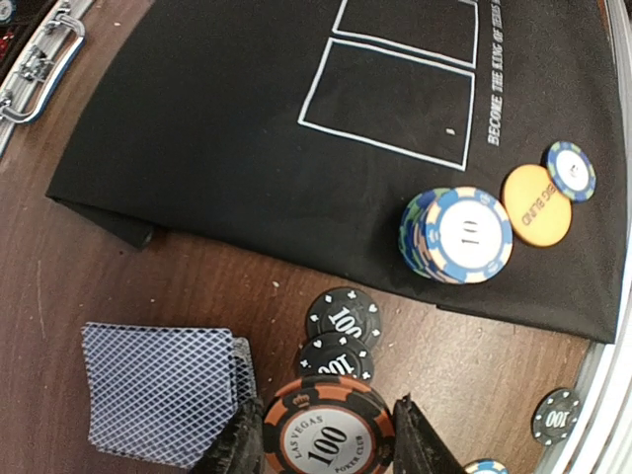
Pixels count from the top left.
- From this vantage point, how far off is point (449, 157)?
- around 0.172 meters
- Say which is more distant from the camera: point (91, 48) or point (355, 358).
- point (91, 48)
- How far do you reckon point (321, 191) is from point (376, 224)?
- around 0.033 meters
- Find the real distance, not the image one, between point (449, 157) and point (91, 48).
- around 0.294 meters
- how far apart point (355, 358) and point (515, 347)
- around 0.092 meters
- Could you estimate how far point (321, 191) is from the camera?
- around 0.168 meters
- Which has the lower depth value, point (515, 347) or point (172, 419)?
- point (172, 419)
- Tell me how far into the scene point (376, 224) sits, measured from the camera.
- around 0.168 meters
